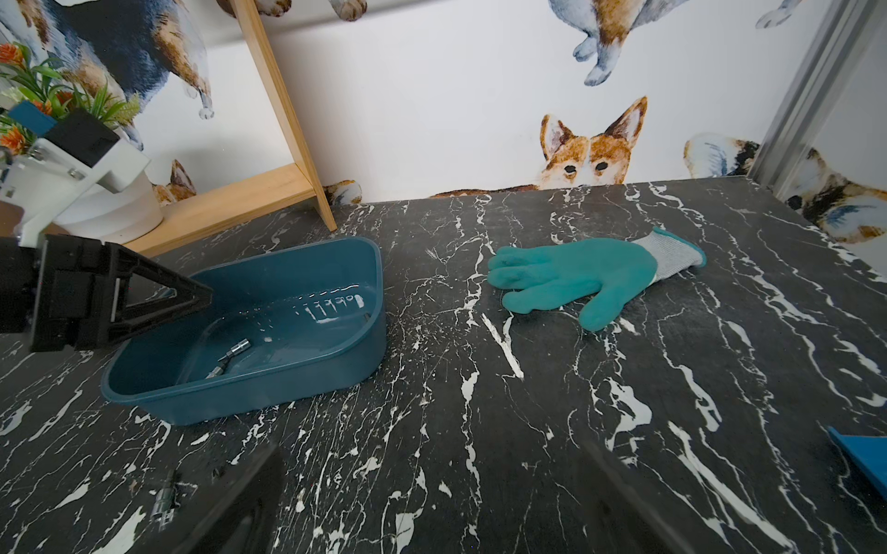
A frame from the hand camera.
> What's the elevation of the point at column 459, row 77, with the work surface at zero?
16.1cm
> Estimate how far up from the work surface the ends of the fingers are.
15.0cm
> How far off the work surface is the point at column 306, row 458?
0.0cm
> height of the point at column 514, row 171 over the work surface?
1.9cm
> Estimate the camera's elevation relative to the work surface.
24.9cm
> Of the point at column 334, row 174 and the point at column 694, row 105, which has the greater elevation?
The point at column 694, row 105
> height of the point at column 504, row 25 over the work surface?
21.0cm
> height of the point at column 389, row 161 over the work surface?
5.6cm
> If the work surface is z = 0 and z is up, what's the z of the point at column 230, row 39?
25.6cm
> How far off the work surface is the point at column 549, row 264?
2.0cm
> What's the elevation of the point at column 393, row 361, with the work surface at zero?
0.0cm
